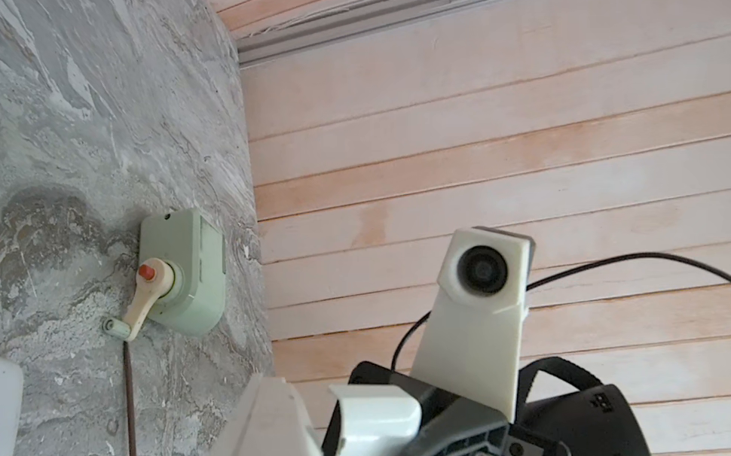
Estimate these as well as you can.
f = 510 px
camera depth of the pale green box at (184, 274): 0.375 m
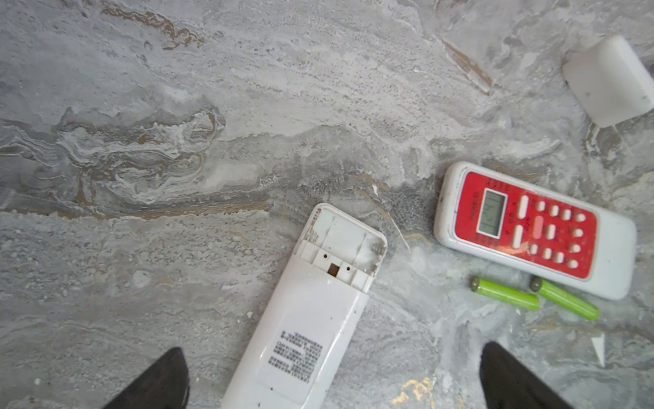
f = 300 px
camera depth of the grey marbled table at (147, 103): 0.199 m
